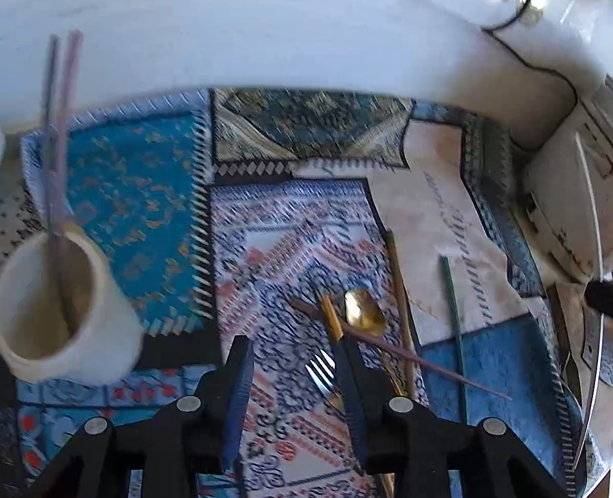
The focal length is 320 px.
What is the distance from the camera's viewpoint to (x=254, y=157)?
1.099 ft

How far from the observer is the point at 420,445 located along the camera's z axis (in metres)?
0.060

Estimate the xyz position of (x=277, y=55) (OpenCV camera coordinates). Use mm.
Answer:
(-28, -202, 283)

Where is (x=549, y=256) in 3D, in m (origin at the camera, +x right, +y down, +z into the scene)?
(0.375, 0.005, 0.380)

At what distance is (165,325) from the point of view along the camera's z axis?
0.746 ft

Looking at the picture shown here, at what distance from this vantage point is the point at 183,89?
292mm

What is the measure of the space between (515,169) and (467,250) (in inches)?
7.01

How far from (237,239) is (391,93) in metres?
0.254

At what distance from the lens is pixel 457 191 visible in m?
0.389

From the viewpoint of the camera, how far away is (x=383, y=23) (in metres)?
0.259

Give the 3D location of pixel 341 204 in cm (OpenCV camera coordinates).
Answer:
(3.6, -4.6, 32.6)

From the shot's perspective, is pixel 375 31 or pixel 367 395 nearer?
pixel 367 395

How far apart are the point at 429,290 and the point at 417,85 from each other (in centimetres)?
24.5

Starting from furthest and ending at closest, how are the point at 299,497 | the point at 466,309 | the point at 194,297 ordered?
the point at 466,309
the point at 194,297
the point at 299,497

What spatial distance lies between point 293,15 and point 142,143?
8.50 inches

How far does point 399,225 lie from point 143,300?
0.259m

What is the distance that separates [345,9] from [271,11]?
0.238ft

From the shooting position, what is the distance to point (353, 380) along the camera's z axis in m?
0.091

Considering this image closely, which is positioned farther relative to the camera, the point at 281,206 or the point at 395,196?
the point at 395,196

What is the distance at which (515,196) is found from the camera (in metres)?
0.380

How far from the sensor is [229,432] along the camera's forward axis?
0.072 metres

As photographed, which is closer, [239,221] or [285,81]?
[239,221]

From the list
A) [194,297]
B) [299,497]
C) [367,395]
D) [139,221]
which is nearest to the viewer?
[367,395]
